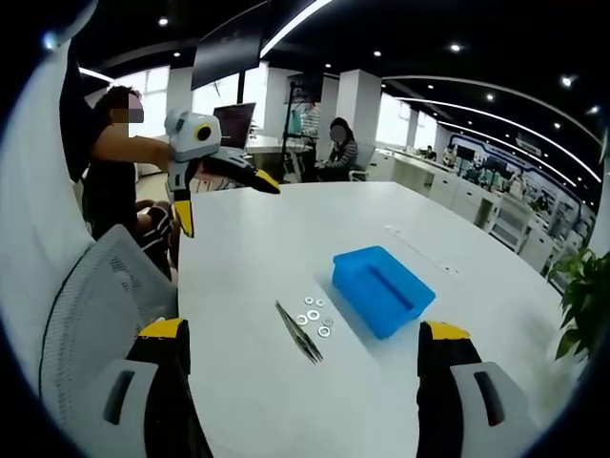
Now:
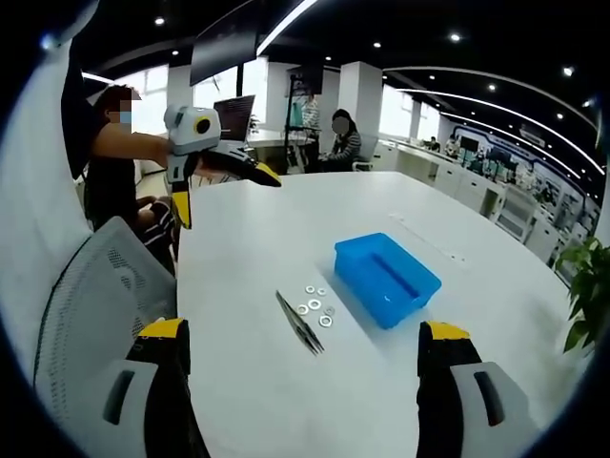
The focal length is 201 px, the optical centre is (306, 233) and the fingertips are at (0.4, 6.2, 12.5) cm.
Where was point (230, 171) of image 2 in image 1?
[230, 177]
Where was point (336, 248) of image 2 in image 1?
[335, 261]
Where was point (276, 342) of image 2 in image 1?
[277, 351]
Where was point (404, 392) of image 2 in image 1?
[400, 399]
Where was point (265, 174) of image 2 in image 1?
[265, 181]
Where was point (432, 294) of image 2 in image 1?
[426, 306]
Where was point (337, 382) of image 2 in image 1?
[336, 389]
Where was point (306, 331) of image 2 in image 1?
[305, 341]
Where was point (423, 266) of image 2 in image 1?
[418, 279]
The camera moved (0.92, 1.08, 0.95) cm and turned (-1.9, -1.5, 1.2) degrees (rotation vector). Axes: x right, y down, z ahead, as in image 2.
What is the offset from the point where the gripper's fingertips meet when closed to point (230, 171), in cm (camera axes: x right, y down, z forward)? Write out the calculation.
In image 1: (230, 177)
Lens distortion: small
Corrected for the turn = (230, 177) rotated by (1.9, 1.5, -1.2) degrees = (234, 172)
Disparity in x = 234 - 230 = 4 px, too small to triangulate
Depth by eye ≈ 28.6 cm
Right of the camera ≈ -11.8 cm
Down from the camera ≈ -9.6 cm
Offset = (right, down, depth) - fingertips = (-11.8, -9.6, 28.6) - (0.4, 6.2, 12.5) = (-12.2, -15.8, 16.1) cm
Would closing now pinch that exact spot? no
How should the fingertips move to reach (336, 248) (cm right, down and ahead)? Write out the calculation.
In image 1: (335, 261)
Lens distortion: small
Corrected for the turn = (335, 261) rotated by (1.9, 1.5, -1.2) degrees = (341, 254)
Disparity in y = 254 - 248 = 6 px, too small to triangulate
Depth by eye ≈ 33.5 cm
Right of the camera ≈ 5.2 cm
Down from the camera ≈ 2.5 cm
Offset = (right, down, depth) - fingertips = (5.2, 2.5, 33.5) - (0.4, 6.2, 12.5) = (4.8, -3.7, 21.0) cm
Would closing now pinch that exact spot? no
